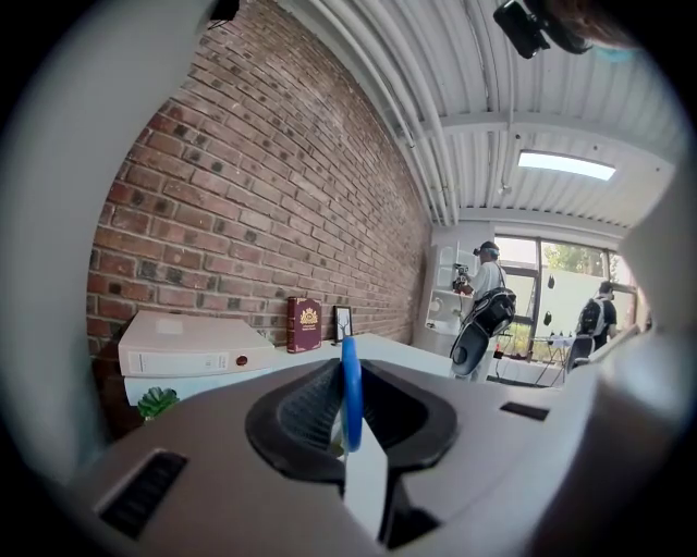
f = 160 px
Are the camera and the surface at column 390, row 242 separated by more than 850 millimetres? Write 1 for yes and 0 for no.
1
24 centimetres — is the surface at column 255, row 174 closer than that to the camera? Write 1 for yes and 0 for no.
0
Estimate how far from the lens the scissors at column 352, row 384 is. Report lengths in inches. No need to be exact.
3 inches or so.
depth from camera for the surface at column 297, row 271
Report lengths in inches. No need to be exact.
28 inches from the camera.
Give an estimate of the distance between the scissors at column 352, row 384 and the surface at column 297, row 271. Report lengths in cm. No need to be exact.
Roughly 66 centimetres.
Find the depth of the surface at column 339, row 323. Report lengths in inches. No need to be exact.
Depth: 36 inches.
